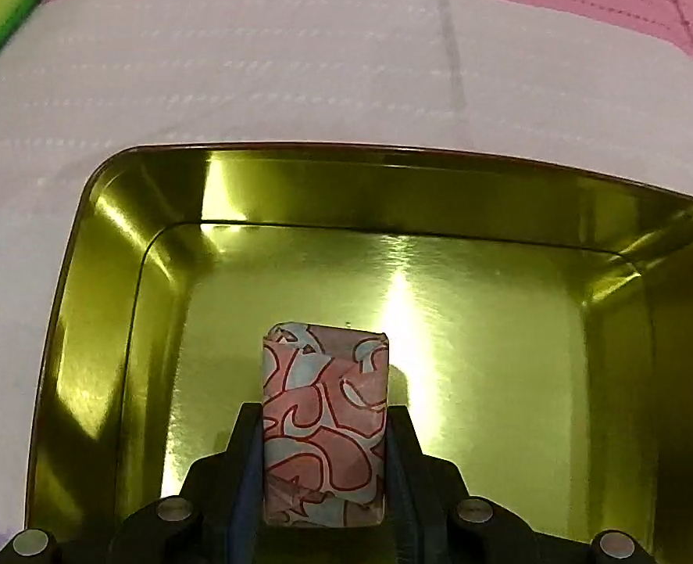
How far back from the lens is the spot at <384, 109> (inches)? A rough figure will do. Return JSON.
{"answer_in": 7}
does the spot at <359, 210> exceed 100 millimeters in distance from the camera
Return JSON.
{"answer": true}
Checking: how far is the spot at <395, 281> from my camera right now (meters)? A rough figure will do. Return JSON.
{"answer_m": 0.15}
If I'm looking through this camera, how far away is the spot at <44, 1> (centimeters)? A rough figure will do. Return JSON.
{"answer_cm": 19}
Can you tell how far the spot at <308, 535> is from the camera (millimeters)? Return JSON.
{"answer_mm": 122}
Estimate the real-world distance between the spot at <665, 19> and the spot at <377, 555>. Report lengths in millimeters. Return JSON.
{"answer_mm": 296}
